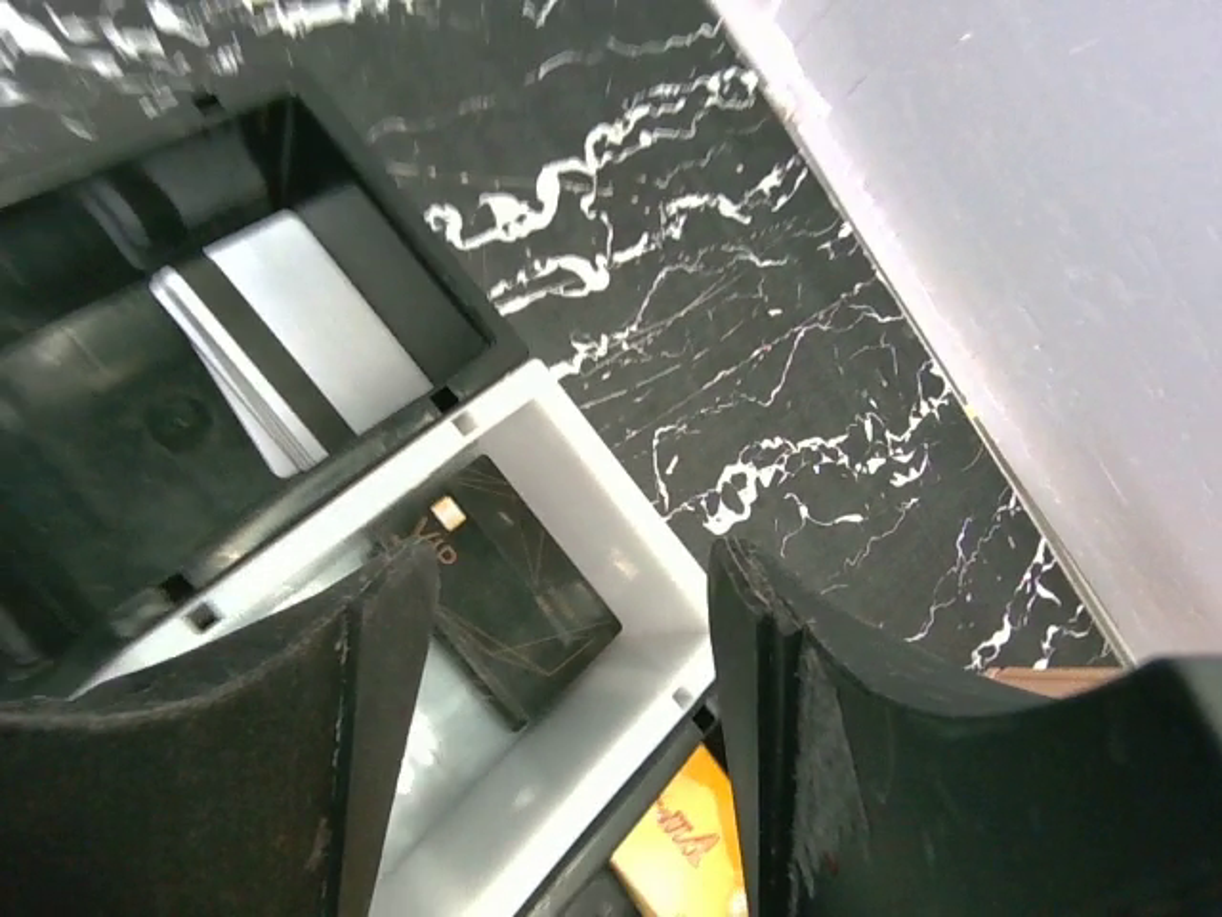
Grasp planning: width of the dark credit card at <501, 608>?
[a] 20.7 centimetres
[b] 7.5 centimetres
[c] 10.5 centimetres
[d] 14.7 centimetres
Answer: b
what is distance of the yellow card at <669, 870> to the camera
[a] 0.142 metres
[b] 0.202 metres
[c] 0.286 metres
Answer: c
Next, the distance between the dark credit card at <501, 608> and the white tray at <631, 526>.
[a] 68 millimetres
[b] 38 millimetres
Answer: a
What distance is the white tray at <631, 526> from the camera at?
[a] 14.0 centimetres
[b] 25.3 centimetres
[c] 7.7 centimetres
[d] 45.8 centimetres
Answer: b
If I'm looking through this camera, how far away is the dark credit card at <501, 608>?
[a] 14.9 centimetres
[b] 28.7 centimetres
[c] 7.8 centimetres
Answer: b
